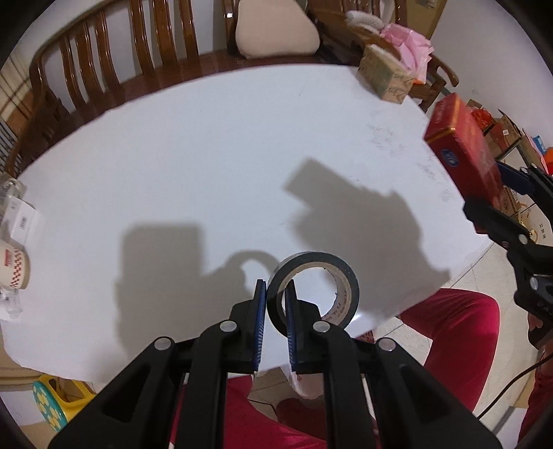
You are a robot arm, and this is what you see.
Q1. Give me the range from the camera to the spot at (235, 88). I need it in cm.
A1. 30.4 cm.

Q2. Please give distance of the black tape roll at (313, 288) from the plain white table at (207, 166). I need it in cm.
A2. 18.6 cm.

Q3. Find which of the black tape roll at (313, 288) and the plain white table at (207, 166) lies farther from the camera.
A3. The plain white table.

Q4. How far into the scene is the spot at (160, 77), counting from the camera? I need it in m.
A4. 0.700 m.

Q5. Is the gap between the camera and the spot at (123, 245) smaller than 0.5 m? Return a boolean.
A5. True

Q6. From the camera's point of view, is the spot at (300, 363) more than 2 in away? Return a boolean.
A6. True

